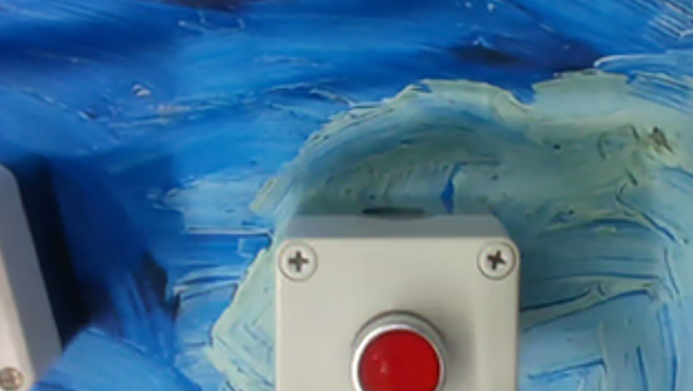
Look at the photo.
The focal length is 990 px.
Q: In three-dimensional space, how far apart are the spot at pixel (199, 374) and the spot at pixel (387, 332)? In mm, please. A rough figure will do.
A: about 122 millimetres
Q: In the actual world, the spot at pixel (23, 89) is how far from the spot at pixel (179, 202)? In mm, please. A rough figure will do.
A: about 69 millimetres
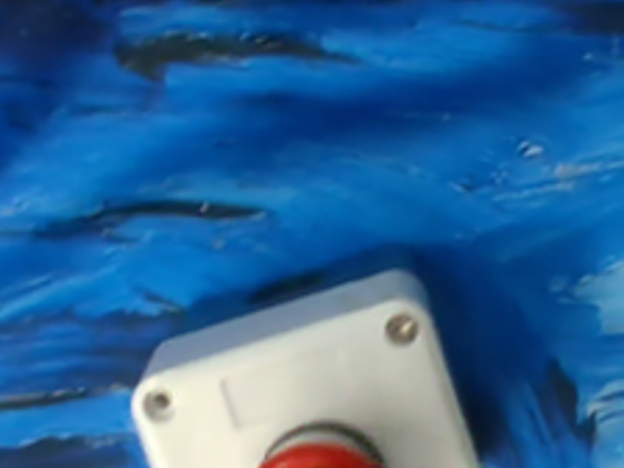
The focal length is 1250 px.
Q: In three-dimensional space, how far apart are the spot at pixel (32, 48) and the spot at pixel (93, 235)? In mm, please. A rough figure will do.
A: about 54 millimetres
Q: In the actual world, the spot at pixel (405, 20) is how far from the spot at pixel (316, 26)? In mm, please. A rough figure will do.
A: about 24 millimetres
